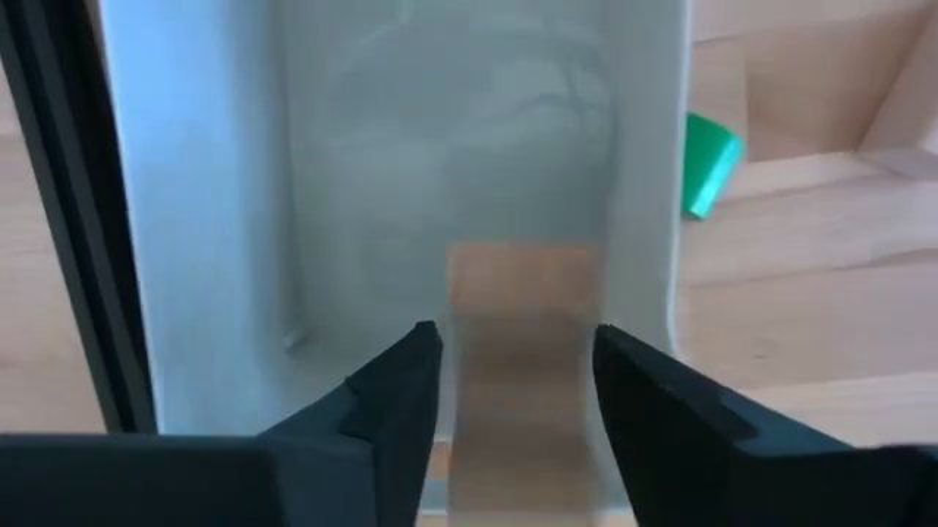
Does forward motion of 0.041 m put the gripper's fingertips on the far side of the point level with the wood block at [900, 145]? Answer yes or no. Answer: No.
Going by the image alone, is the wood block at [900, 145] on the right or the left of the green block at [714, 148]? Answer: Right.
If the gripper moves 0.1 m straight forward, do its fingertips undershoot the position level with the green block at [714, 148]? Answer yes or no. Answer: No.
